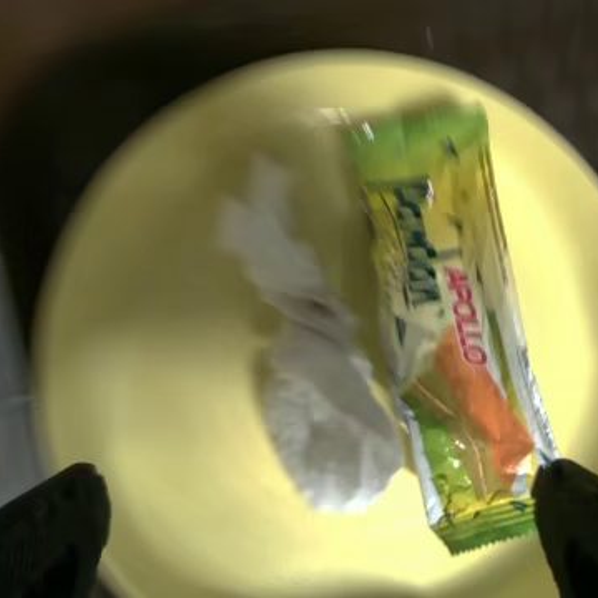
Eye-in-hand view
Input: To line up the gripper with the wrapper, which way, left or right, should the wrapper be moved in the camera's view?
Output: left
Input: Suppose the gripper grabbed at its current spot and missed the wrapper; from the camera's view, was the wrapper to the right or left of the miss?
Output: right
